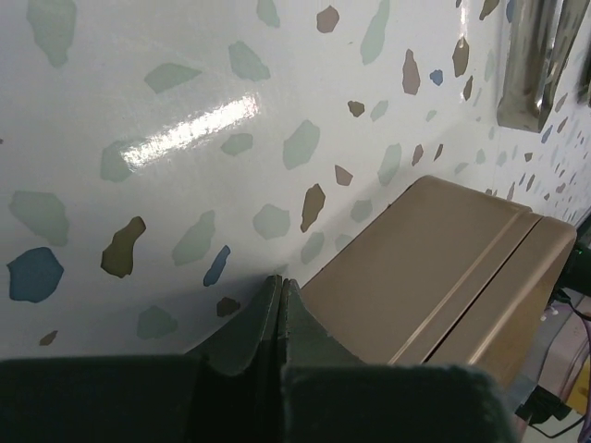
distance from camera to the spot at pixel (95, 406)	31 mm.
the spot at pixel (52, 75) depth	81 mm.
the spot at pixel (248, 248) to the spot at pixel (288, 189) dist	27 mm.
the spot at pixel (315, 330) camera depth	90 mm.
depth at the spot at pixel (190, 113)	104 mm.
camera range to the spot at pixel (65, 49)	81 mm.
